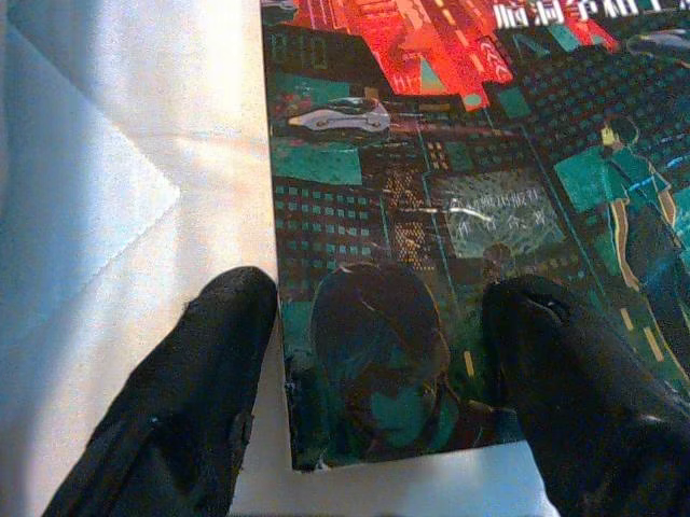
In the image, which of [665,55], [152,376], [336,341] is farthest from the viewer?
[665,55]

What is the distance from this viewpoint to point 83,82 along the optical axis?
14.2 cm

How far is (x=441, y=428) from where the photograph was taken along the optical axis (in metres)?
0.090

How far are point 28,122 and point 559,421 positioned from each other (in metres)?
0.160

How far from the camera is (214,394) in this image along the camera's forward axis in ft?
0.215

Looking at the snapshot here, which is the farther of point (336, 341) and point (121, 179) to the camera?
point (121, 179)

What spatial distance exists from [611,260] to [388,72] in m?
0.080

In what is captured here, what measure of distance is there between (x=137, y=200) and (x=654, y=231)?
0.143m

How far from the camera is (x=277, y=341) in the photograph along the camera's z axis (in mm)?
104

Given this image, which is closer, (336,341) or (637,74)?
(336,341)

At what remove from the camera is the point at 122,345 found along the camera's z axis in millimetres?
111

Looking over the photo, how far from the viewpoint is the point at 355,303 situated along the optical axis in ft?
0.327

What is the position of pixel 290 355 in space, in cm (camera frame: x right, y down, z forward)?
(-1.2, 2.1, 9.4)

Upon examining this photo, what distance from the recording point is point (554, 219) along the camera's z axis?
0.376 feet

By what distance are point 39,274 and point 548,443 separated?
12.7cm

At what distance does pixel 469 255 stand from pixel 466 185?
20 millimetres

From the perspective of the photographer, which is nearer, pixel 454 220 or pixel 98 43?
pixel 454 220

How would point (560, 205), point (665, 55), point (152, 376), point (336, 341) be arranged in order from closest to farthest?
point (152, 376) < point (336, 341) < point (560, 205) < point (665, 55)

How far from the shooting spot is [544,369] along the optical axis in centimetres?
7.4

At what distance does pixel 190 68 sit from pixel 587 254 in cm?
13.4

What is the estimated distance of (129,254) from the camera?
0.121 meters

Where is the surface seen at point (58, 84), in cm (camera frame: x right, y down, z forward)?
(-9.2, -5.6, 14.0)

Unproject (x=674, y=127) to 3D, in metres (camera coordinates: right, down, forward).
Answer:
(0.095, -0.039, 0.127)
